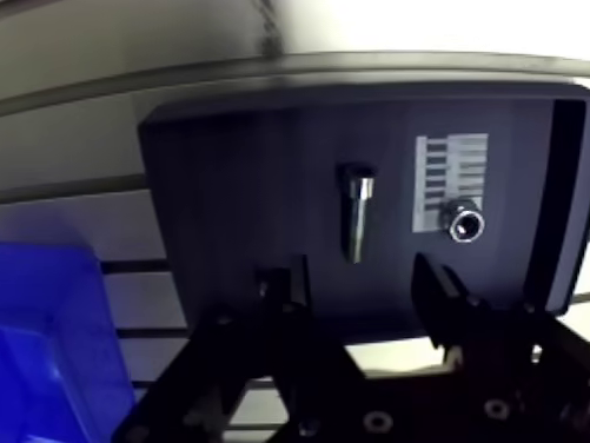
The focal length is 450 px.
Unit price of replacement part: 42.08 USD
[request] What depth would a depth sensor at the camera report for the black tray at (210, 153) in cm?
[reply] The distance from the camera to the black tray at (210, 153) is 20.1cm.
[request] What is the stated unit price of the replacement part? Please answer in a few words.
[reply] 42.08 USD
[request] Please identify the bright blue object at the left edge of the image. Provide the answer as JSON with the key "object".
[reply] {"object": "plastic bin"}
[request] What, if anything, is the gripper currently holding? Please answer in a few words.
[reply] Nothing; the gripper is empty.
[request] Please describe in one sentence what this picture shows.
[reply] A dark robotic gripper is positioned over a dark tray containing a metal bolt, a small cylindrical metal part and a pale striped marking, with a blue plastic bin to the left on a light slotted surface.
